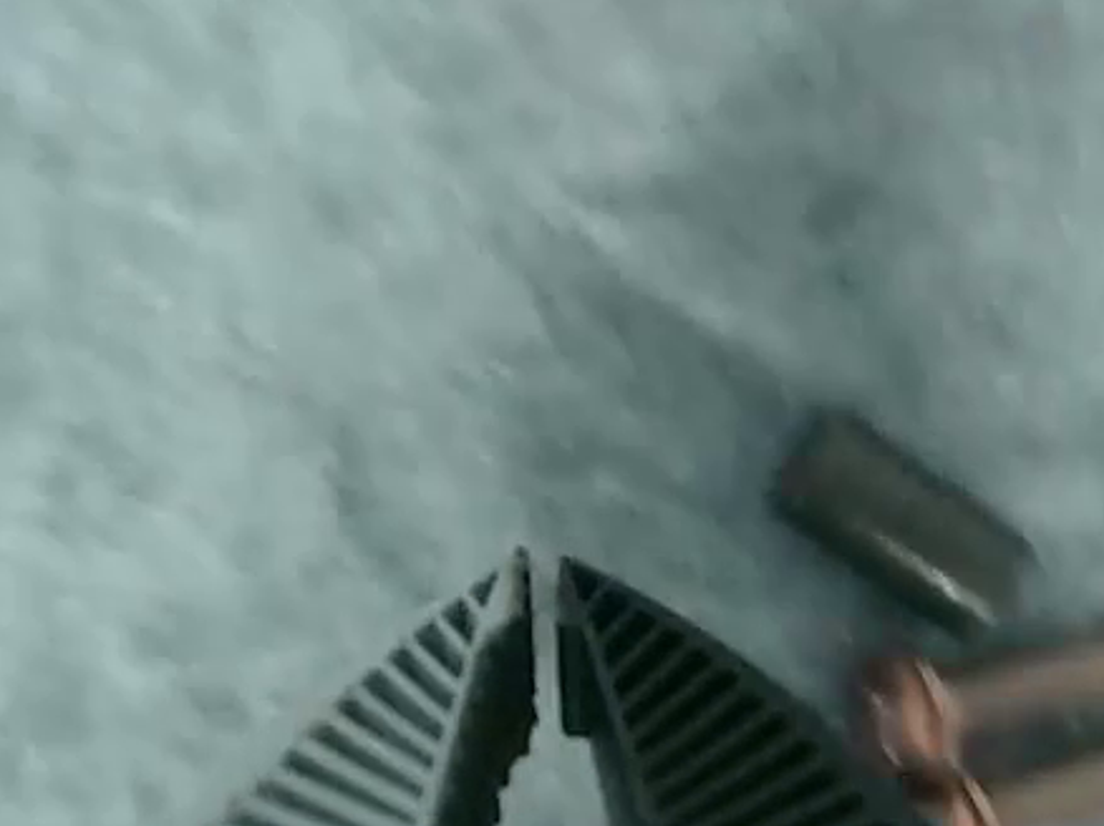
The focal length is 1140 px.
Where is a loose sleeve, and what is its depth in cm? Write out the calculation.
Position in the image: (901, 520)
Edges: (789, 444), (1017, 605)
Span in the image = sqrt((1017 - 789)^2 + (605 - 444)^2) = 279 px
Actual span ≈ 4.0 cm
Depth = focal length * actual span / span in the image = 1140 * 4.0 / 279 = 16.3 cm
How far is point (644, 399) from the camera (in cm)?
16.5
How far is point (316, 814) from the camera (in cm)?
9.2
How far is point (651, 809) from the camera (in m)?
0.095
